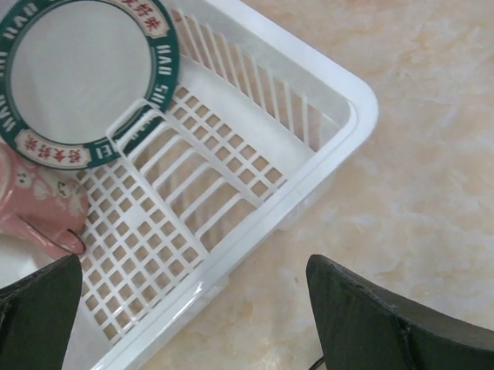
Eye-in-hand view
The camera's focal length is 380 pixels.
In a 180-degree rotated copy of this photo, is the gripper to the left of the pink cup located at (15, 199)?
yes
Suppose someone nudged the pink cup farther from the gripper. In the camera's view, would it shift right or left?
left
